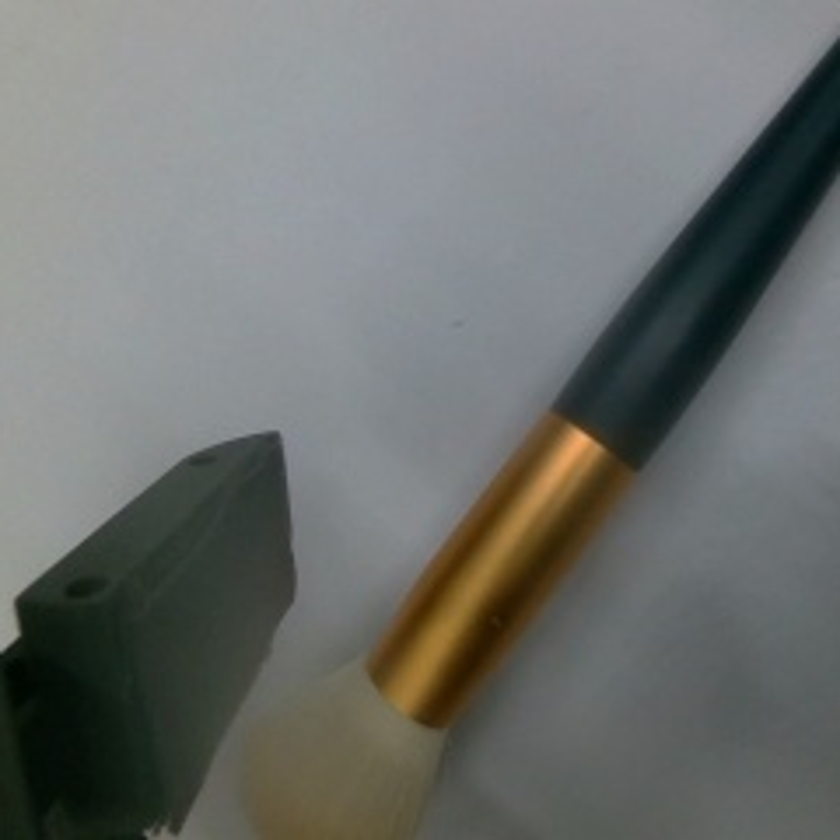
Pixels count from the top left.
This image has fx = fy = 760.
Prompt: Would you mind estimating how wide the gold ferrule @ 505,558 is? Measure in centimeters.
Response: Approx. 1.7cm.

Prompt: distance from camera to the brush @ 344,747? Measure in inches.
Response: Approx. 4.3in.

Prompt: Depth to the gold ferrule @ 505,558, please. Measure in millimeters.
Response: Approx. 110mm.

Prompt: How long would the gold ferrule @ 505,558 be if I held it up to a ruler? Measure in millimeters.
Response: Approx. 48mm.

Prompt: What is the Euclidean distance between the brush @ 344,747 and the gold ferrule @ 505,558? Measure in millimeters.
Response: Approx. 36mm.

